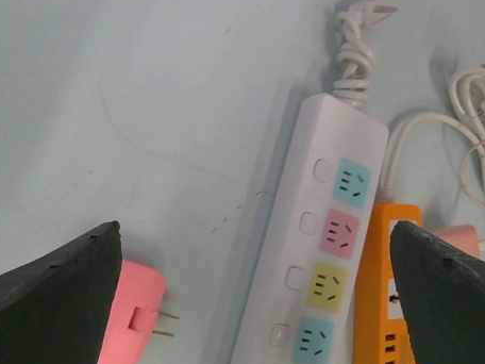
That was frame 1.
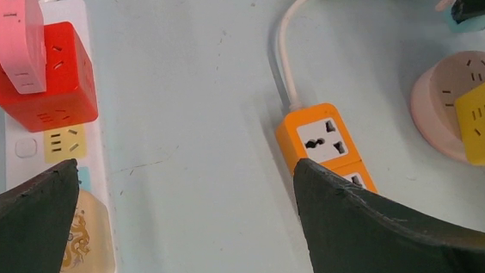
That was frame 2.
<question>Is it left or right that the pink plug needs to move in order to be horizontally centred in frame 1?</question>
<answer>Right</answer>
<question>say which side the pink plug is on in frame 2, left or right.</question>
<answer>Left</answer>
